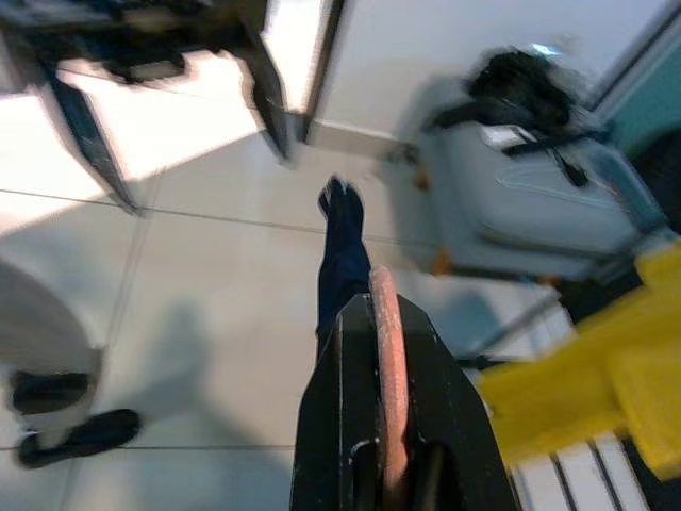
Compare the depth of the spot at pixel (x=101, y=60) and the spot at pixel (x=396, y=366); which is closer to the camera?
The spot at pixel (x=396, y=366)
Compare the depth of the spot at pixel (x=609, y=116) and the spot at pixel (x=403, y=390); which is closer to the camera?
The spot at pixel (x=403, y=390)
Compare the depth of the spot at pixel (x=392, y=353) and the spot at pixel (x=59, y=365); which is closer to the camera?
The spot at pixel (x=392, y=353)
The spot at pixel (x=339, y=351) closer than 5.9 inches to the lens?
Yes
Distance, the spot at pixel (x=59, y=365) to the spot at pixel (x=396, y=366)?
Approximately 20.5 inches
